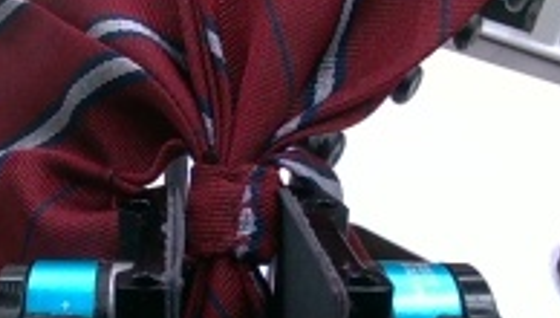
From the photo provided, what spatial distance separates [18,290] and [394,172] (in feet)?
1.336

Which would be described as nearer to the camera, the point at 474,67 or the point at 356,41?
the point at 356,41

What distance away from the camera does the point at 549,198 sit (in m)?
0.461

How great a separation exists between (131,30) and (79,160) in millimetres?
26

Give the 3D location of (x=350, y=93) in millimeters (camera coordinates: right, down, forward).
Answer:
(11, -11, 112)

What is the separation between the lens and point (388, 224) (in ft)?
1.393

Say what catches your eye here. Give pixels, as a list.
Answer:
- striped red bow tie [134,82]

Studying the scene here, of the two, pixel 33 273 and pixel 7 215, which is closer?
pixel 33 273

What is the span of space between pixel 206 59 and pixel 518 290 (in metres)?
0.328

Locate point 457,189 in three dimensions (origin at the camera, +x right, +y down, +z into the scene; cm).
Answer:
(11.9, 2.2, 46.0)

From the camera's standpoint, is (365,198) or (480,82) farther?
(480,82)

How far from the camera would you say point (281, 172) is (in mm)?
119

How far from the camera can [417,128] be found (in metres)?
0.515

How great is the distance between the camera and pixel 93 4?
0.118 m

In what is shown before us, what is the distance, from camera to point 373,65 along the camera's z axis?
0.113 metres

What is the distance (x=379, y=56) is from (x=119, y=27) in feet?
0.151

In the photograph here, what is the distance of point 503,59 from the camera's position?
6.573 ft

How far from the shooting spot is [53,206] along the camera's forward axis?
0.348ft
